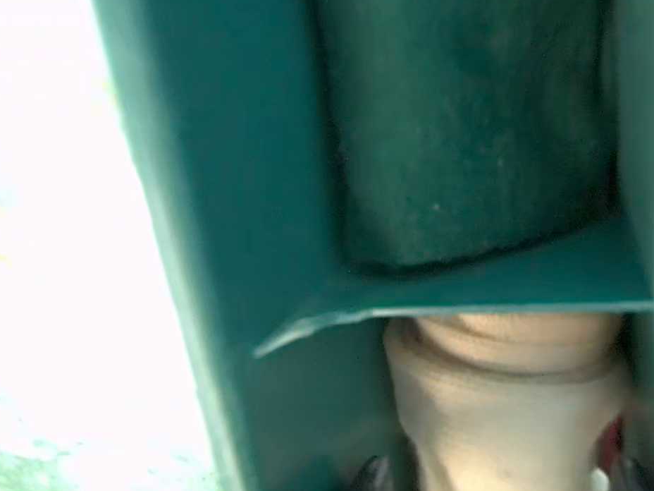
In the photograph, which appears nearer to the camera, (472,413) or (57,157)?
(472,413)

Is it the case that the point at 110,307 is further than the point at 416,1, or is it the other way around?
the point at 110,307

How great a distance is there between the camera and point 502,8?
7.2cm

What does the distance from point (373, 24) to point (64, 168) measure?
14.6cm

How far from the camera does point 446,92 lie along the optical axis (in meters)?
0.075

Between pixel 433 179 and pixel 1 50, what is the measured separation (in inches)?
6.37

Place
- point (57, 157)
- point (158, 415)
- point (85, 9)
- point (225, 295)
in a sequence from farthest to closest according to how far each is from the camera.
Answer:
point (158, 415)
point (57, 157)
point (85, 9)
point (225, 295)

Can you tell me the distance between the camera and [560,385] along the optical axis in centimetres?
8.0

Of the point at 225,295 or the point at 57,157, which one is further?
the point at 57,157

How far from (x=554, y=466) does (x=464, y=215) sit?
1.96 inches

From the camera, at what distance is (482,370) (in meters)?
0.086

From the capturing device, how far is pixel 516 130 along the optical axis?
7.8 centimetres

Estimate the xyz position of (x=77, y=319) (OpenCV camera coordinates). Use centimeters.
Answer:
(-8.2, 2.3, 21.2)

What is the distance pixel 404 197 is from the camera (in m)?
0.081

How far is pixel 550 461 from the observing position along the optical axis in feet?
0.280

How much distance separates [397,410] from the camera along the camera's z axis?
10.2cm

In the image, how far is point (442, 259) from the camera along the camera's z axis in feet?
0.272

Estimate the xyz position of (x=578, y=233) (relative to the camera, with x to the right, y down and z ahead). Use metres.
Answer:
(0.048, -0.002, 0.083)

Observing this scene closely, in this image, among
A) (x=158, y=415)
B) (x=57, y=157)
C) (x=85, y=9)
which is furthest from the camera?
(x=158, y=415)

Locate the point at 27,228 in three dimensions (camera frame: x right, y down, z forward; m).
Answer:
(-0.094, -0.007, 0.207)

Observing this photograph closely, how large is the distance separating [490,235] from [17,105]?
0.168 meters

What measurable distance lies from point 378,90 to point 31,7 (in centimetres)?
14.2
